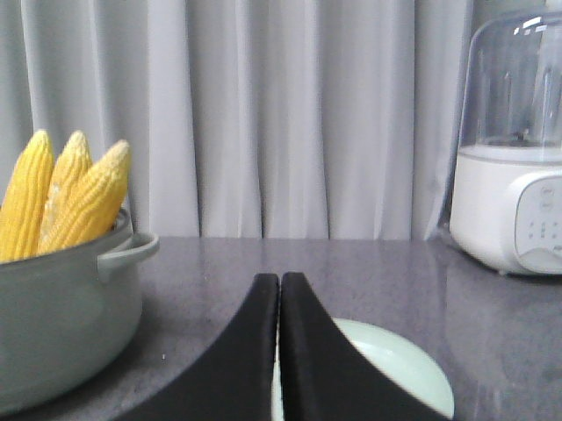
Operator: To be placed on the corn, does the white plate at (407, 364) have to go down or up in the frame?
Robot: up
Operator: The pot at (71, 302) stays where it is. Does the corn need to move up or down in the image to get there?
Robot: down
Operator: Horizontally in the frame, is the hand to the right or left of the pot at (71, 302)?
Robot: right
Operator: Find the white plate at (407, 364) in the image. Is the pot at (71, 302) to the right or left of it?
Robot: left
